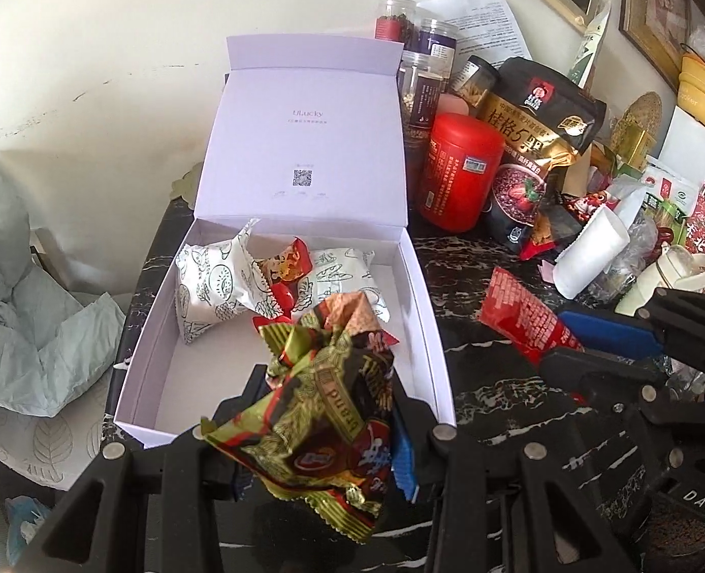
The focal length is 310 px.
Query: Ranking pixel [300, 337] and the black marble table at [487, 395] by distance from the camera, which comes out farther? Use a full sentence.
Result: Between pixel [300, 337] and the black marble table at [487, 395], the object deeper in the scene is the black marble table at [487, 395].
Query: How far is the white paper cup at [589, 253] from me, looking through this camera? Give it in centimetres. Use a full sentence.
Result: The camera sees the white paper cup at [589, 253] at a depth of 32.9 centimetres.
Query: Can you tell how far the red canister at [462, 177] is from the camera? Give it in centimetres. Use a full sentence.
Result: The red canister at [462, 177] has a depth from the camera of 36.5 centimetres.
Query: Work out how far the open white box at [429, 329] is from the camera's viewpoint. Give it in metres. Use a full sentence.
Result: The z-distance from the camera to the open white box at [429, 329] is 0.245 metres.
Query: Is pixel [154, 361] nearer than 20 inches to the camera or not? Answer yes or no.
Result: Yes
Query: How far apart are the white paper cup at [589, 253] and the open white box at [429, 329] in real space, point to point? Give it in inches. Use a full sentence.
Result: The distance from the white paper cup at [589, 253] to the open white box at [429, 329] is 11.1 inches.
